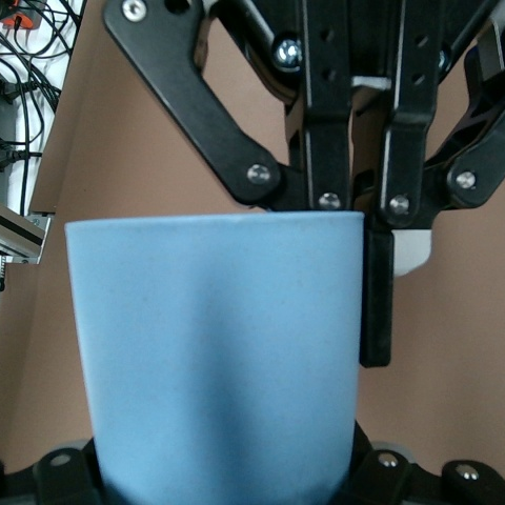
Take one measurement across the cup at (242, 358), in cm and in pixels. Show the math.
True span ≈ 7.1 cm
Edge pixels: (81, 358), (357, 358)
Span in pixels = 357 − 81 = 276 px
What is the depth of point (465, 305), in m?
0.482
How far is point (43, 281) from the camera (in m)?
0.538
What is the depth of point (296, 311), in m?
0.094
